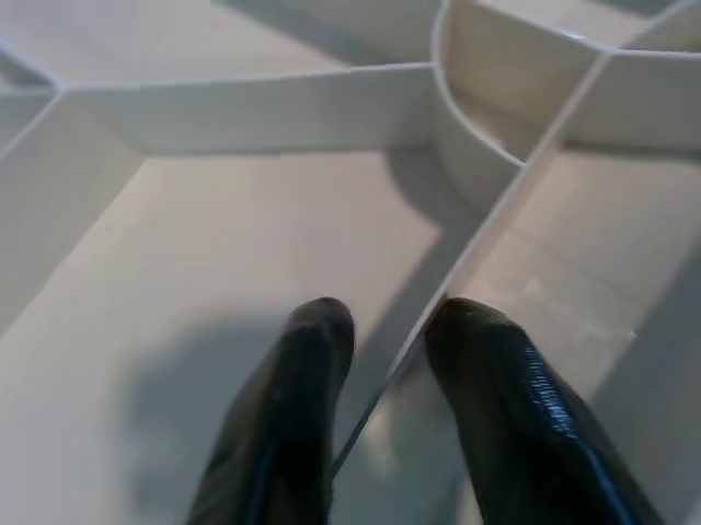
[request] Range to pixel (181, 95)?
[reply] The camera is 139mm from pixel (181, 95).
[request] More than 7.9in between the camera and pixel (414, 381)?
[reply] No.
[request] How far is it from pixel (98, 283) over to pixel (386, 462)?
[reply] About 113mm, straight-line.
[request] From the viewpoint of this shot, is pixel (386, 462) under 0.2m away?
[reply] Yes.
